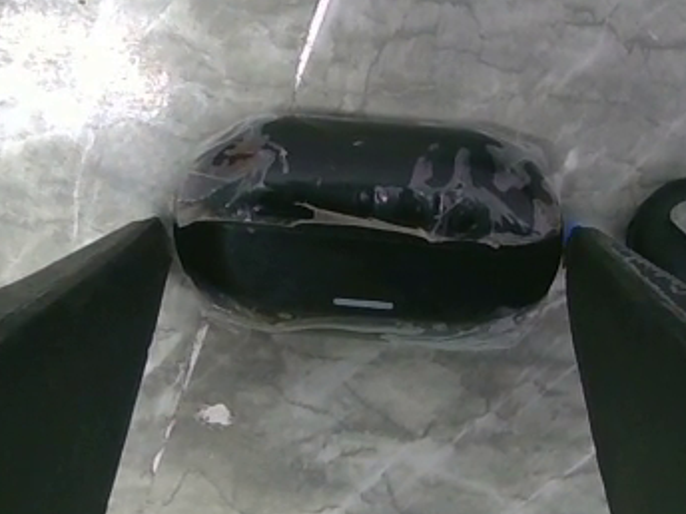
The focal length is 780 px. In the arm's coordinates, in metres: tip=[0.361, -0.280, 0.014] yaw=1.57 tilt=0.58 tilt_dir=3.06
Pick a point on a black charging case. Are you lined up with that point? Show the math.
Black charging case: pixel (314, 220)
Going straight down, the gripper lands at: (363, 239)
Offset right in the image ≈ -0.008 m
Offset up in the image ≈ 0.013 m
Image right, in the arm's axes = (cos(yaw), sin(yaw)) = (cos(1.57), sin(1.57)) = (0.001, 1.000)
Image up, in the arm's axes = (-sin(yaw), cos(yaw)) = (-1.000, 0.001)
Move = offset right · image right + offset up · image up = -0.008 · (0.001, 1.000) + 0.013 · (-1.000, 0.001) = (-0.013, -0.008) m
Target = tip + move = (0.361, -0.280) + (-0.013, -0.008) = (0.348, -0.288) m
Distance to move = √((-0.013)² + (-0.008)²) = 0.015 m
Lined up (within 0.02 m)? 0.015 < 0.02, so yes
